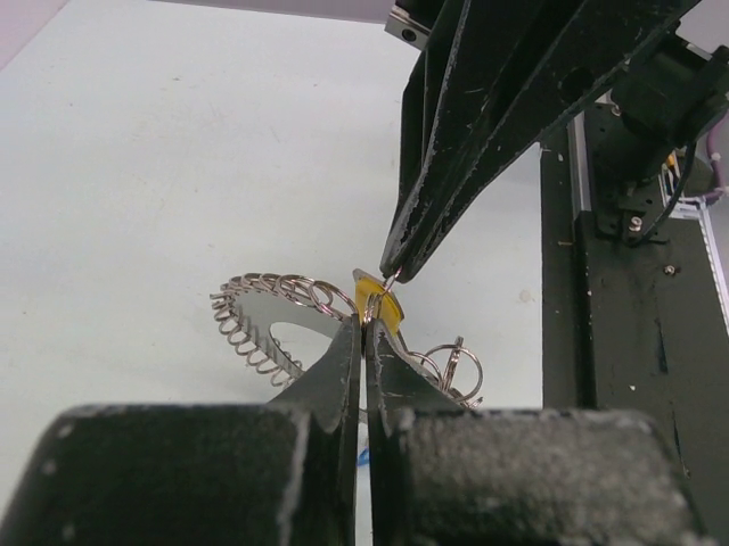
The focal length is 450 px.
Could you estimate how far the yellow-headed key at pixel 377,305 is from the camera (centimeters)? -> 15.9 centimeters.
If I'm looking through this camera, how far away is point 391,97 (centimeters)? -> 55.7 centimeters.
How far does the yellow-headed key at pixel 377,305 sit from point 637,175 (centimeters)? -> 41.7 centimeters.
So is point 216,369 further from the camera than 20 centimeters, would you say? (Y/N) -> Y.
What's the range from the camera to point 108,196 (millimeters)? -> 478 millimeters.
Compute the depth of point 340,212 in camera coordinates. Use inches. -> 18.3 inches.
